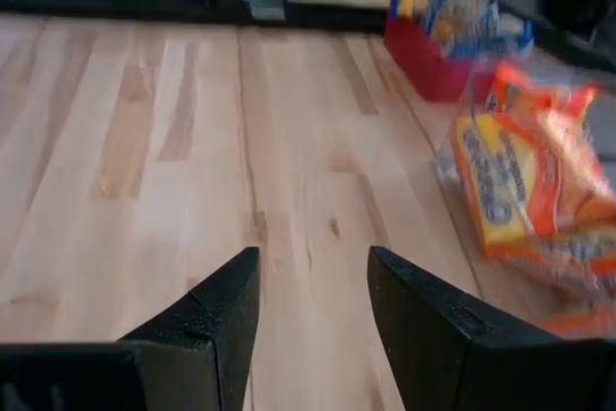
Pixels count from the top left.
Compute the distance along the gripper's forward axis from the finger tips to the red-and-yellow Maruchan packet at pixel (529, 171). Use mm. Answer in a sentence.
Answer:
It's 207 millimetres.
Sideways move to line up with the red-and-yellow Maruchan packet at pixel (529, 171), please. Use mm. Tell me briefly.
Answer:
Something like 195 millimetres right.
